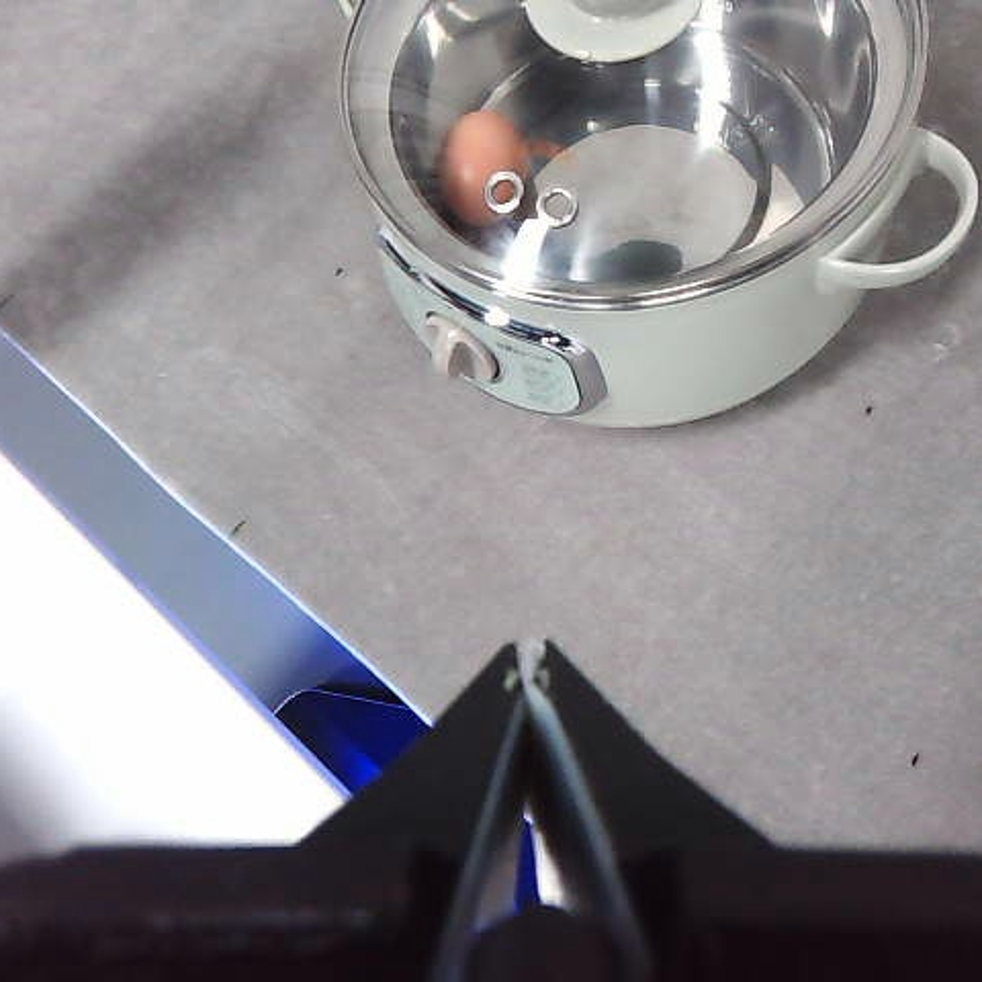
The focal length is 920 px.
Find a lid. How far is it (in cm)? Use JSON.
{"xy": [678, 123], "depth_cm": 48.9}
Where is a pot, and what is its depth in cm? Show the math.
Location: (678, 338)
Endpoints: (379, 214), (976, 214)
Span in the image = 976 - 379 = 597 px
Actual span ≈ 23.2 cm
Distance = focal length * actual span / span in the image = 920 * 23.2 / 597 = 35.8 cm
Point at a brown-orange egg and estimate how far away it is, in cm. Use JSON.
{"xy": [483, 156], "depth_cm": 43.3}
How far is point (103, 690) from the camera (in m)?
0.47
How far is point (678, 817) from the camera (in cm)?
8.4
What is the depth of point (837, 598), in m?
0.43
